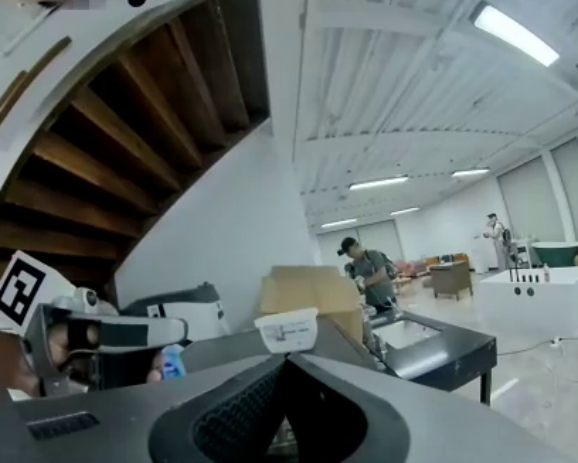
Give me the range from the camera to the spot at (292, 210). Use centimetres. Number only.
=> 199.5
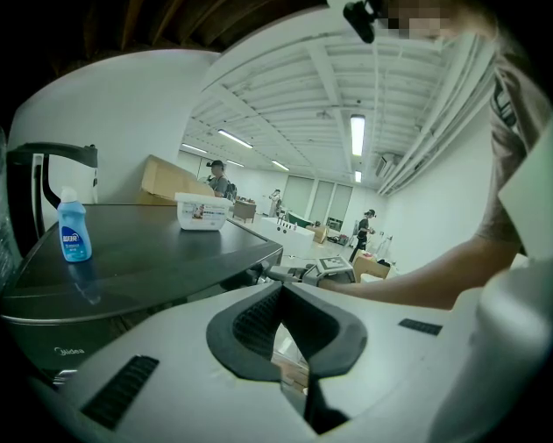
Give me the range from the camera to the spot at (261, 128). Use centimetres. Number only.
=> 280.8
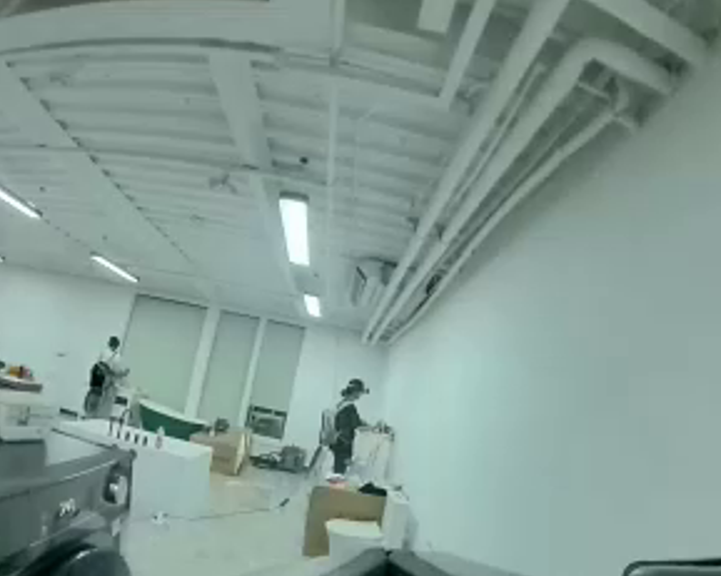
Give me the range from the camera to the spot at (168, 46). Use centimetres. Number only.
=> 146.3
